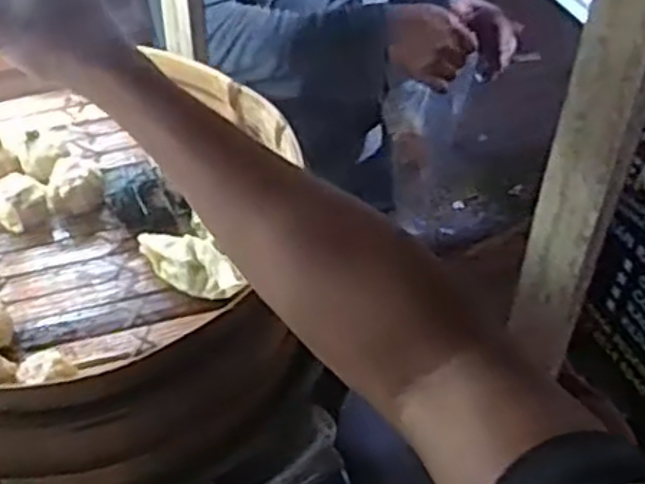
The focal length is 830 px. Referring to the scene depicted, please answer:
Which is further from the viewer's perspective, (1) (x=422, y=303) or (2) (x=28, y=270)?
(2) (x=28, y=270)

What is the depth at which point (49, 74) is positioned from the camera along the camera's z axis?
1.544ft

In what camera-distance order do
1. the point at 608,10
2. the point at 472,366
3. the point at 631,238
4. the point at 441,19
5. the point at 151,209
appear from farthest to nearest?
the point at 631,238
the point at 441,19
the point at 151,209
the point at 608,10
the point at 472,366

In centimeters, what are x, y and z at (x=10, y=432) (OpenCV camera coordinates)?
(-19.4, 11.9, 50.1)

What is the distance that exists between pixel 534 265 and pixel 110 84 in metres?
0.351

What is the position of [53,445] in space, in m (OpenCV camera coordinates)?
(-0.169, 0.128, 0.509)

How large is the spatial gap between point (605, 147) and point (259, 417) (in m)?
0.276

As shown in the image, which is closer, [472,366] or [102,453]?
[472,366]

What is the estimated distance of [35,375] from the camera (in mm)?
500

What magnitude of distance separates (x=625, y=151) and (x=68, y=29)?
1.123ft

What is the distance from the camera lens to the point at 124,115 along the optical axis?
1.547ft

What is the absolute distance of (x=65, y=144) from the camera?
695 millimetres

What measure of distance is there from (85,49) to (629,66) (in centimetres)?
31.5

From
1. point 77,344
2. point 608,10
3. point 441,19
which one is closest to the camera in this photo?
point 608,10

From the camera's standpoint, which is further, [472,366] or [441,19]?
[441,19]

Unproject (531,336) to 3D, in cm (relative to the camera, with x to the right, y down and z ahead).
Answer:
(16.0, 7.3, 67.3)

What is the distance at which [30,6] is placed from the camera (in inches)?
18.52

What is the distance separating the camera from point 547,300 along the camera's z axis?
25.70 inches

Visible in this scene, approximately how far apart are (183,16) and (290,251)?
0.486 m

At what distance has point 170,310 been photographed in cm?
59.0

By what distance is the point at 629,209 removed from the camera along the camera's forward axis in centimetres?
142.6

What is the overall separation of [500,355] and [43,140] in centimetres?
42.7

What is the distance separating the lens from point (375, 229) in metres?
0.430
